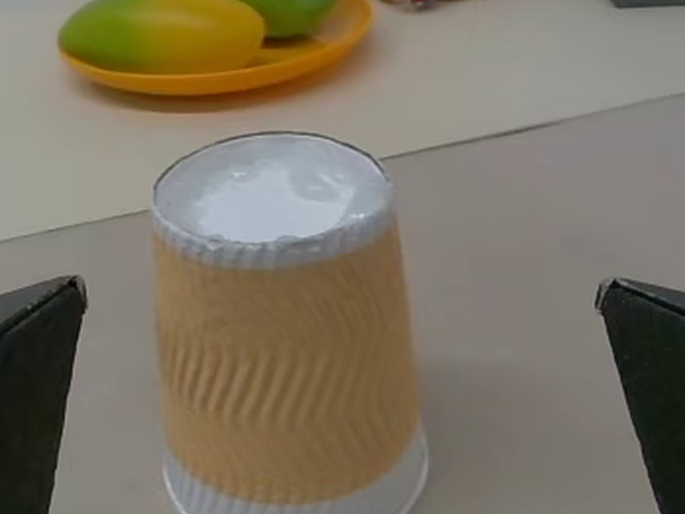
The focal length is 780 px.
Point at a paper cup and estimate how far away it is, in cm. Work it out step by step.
Pixel: (291, 420)
Opposite edges: (159, 356), (411, 342)
Size in the image = sqrt((411 - 159)^2 + (356 - 342)^2) = 252 px
True size ≈ 5.7 cm
Depth = focal length * true size / size in the image = 780 * 5.7 / 252 = 17.6 cm
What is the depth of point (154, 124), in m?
0.41
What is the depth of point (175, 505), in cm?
20.1
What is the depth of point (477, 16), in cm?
50.8
